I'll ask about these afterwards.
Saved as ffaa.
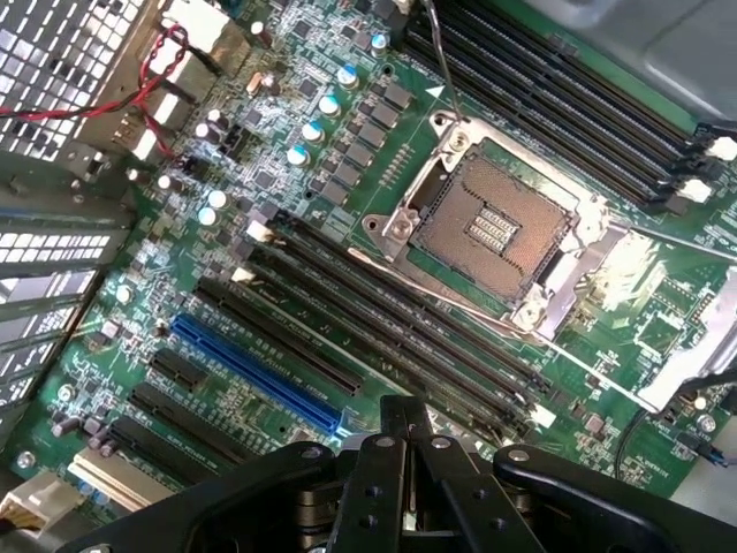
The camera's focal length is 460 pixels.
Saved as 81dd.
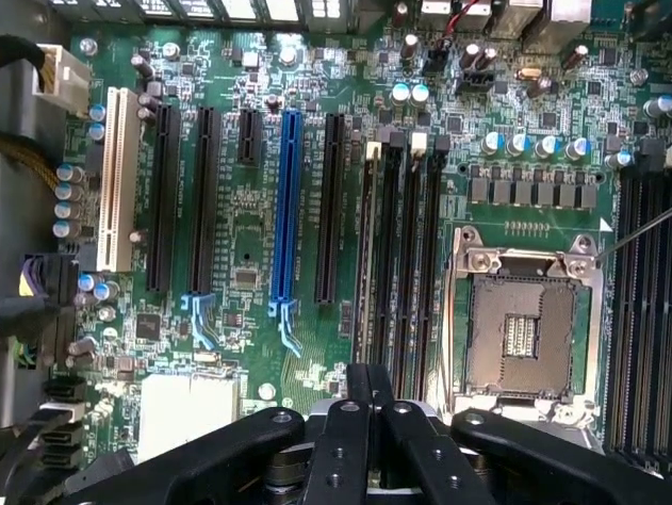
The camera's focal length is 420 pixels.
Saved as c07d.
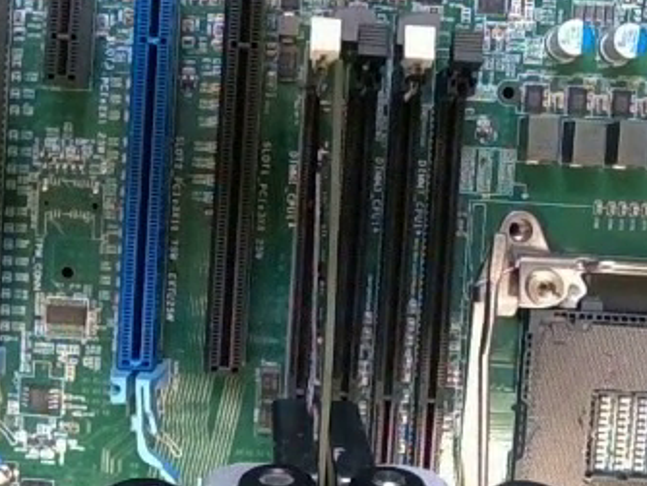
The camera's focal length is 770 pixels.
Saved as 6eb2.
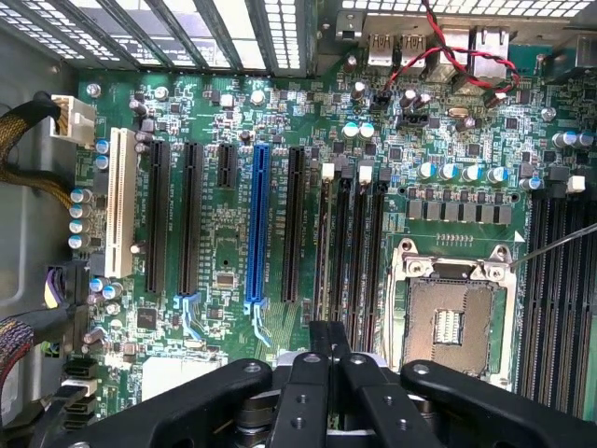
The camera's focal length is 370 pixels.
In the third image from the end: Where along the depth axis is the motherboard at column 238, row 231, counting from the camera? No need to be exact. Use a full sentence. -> The motherboard at column 238, row 231 is at a depth of 21 cm.
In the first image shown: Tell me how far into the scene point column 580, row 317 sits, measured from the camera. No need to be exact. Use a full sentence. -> The range from the camera to point column 580, row 317 is 21 cm.
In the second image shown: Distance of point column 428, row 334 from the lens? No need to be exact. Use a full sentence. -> The photo places point column 428, row 334 at a depth of 20 cm.
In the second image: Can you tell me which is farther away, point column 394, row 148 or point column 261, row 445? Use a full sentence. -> Seen from the camera, of point column 394, row 148 and point column 261, row 445 the further one is point column 394, row 148.
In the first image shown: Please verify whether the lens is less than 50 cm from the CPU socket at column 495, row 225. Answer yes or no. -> yes
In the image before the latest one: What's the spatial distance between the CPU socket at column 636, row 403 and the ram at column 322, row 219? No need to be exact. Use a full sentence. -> The distance of the CPU socket at column 636, row 403 from the ram at column 322, row 219 is about 9 cm.
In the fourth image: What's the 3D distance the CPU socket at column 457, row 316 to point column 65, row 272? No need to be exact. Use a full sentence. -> The CPU socket at column 457, row 316 and point column 65, row 272 are 23 cm apart.
